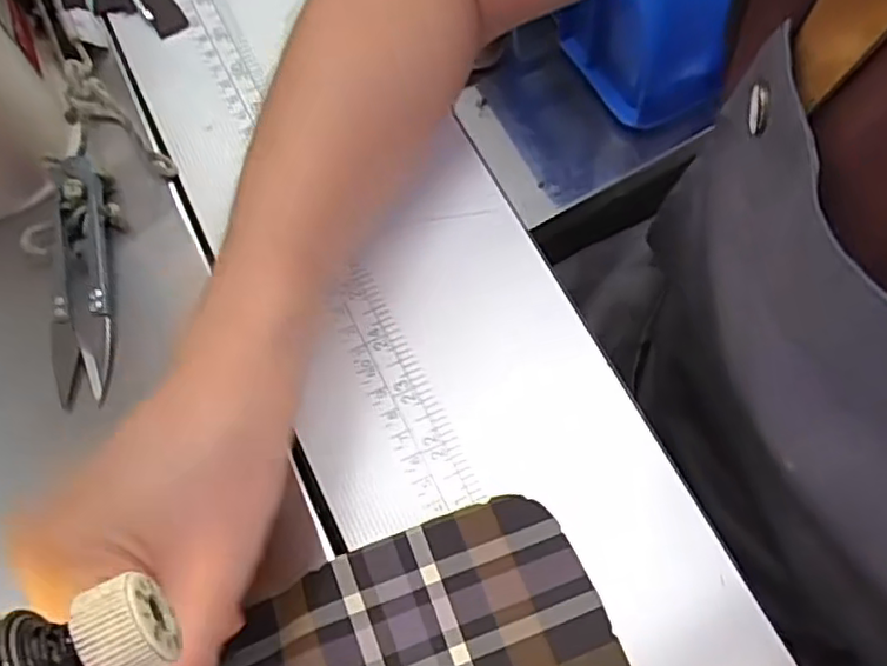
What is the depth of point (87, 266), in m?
0.285
